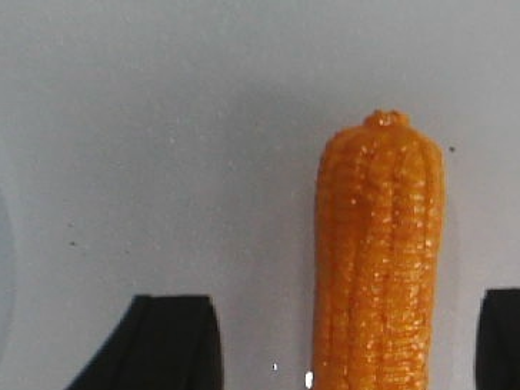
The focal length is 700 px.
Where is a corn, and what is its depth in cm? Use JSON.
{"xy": [380, 199], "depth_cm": 22.0}
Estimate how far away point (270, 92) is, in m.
0.271
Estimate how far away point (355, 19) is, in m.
0.273
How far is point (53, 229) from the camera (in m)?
0.267
